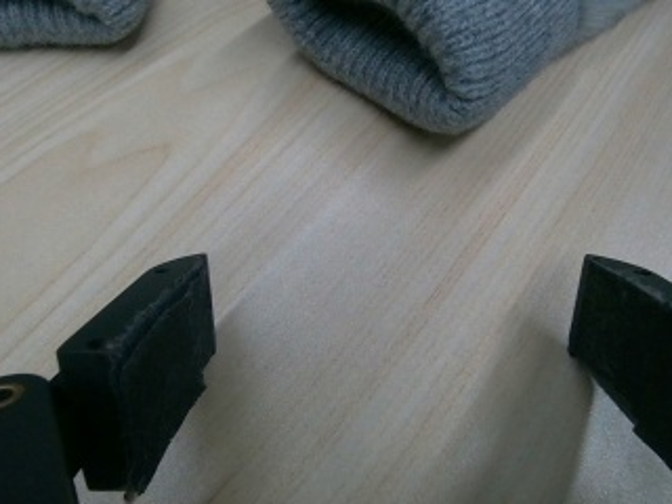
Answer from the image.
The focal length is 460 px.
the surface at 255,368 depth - 10.5 centimeters
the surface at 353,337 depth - 10.7 centimeters
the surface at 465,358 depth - 10.4 centimeters
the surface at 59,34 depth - 14.9 centimeters
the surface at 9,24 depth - 14.7 centimeters
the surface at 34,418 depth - 5.5 centimeters
